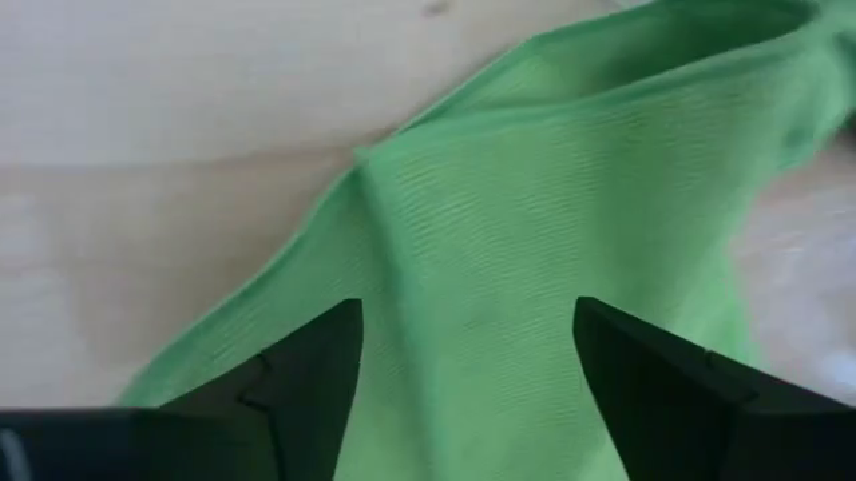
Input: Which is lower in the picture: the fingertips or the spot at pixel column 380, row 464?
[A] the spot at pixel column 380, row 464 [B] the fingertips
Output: [A] the spot at pixel column 380, row 464
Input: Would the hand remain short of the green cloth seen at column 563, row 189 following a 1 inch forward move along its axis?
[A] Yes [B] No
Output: [A] Yes
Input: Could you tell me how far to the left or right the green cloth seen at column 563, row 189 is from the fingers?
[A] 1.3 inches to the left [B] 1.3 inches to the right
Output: [B] 1.3 inches to the right
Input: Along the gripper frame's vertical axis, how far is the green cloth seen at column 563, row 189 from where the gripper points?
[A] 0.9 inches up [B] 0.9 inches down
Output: [A] 0.9 inches up
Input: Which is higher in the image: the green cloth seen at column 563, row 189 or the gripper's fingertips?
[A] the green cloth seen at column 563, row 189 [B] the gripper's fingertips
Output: [A] the green cloth seen at column 563, row 189
